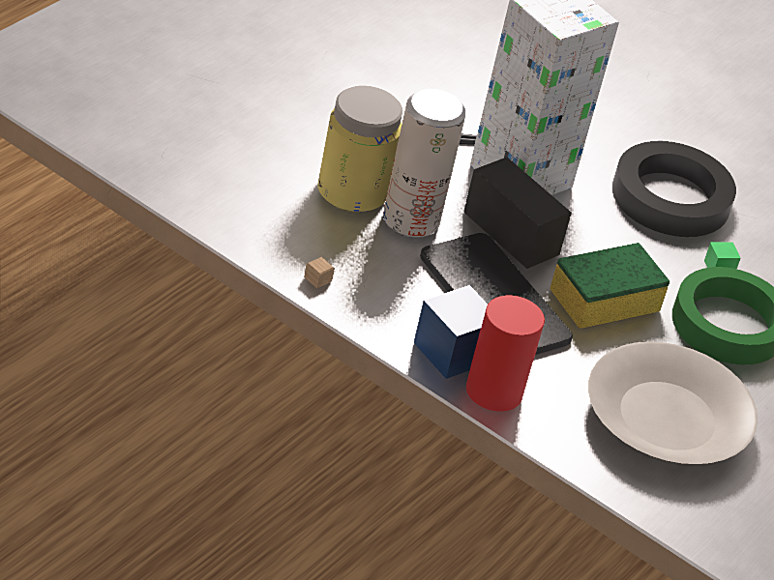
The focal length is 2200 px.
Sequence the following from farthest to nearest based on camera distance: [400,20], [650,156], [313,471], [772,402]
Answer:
[313,471] → [400,20] → [650,156] → [772,402]

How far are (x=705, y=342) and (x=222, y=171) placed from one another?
46.6 cm

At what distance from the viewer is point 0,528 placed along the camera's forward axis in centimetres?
252.0

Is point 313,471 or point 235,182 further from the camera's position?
point 313,471

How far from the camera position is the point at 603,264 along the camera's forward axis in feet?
6.399

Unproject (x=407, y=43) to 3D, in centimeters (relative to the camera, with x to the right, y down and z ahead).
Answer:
(2.1, -25.0, 222.5)

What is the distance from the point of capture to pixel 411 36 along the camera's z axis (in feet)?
7.335

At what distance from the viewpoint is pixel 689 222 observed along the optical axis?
2.049 metres

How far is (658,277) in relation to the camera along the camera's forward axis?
76.72 inches

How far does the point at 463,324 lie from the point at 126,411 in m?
0.944

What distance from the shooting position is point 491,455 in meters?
1.833

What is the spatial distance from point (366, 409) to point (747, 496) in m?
1.007

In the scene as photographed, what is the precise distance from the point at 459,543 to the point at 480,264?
0.729 metres

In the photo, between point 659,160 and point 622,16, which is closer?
point 659,160

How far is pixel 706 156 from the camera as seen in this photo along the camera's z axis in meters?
2.122

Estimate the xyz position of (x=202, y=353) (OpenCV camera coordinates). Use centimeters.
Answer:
(-23.4, 8.0, 279.4)

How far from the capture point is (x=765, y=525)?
179.1 cm
